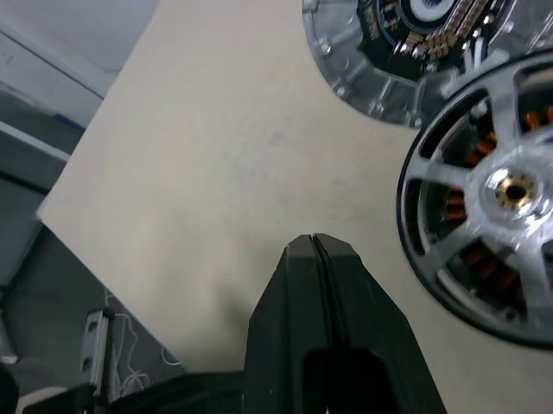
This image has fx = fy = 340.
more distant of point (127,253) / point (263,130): Point (127,253)
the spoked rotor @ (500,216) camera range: 11.2 cm
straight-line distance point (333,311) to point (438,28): 11.9 cm
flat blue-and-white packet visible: No
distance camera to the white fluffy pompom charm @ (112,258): White fluffy pompom charm not visible
